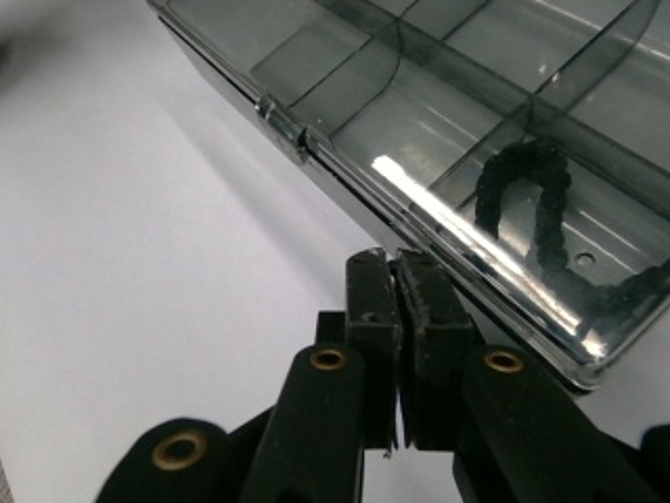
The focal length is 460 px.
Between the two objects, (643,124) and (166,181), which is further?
(166,181)

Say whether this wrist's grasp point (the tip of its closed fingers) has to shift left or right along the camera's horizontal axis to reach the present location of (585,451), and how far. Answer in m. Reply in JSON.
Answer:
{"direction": "right", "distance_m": 0.017}

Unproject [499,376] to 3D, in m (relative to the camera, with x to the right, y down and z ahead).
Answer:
(0.023, 0.018, 0.064)

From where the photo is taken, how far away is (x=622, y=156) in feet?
0.45

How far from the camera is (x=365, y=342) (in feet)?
0.25

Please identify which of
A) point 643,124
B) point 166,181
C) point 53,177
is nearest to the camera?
point 643,124

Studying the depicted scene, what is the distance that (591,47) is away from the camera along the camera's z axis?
13.5 centimetres

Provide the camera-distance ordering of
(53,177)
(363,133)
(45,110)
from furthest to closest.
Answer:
(45,110), (53,177), (363,133)

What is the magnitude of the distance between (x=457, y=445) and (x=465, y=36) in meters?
0.16

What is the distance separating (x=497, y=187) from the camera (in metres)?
0.15

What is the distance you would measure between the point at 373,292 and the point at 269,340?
7.8 centimetres

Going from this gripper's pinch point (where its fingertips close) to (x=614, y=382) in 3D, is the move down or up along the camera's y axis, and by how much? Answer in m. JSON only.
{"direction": "down", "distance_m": 0.028}

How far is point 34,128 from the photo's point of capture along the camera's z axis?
0.24 m

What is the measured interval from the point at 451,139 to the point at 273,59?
95mm

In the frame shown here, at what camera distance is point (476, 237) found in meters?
0.14

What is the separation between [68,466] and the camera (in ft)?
0.51

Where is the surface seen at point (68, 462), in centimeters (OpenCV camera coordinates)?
(-9.1, 7.2, 15.7)

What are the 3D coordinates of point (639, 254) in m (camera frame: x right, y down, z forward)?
(0.087, 0.001, 0.128)

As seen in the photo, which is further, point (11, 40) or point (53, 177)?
point (11, 40)

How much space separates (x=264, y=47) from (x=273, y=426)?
7.67 inches

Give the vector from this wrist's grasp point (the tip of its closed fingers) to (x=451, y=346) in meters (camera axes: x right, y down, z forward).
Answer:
(0.008, 0.009, -0.040)

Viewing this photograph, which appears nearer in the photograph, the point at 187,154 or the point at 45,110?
the point at 187,154

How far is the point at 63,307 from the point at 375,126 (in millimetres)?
144

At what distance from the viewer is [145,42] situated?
0.800 ft

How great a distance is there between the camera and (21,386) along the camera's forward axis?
0.17 meters

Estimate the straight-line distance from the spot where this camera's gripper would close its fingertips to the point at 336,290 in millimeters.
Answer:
43

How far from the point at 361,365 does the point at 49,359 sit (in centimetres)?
15.9
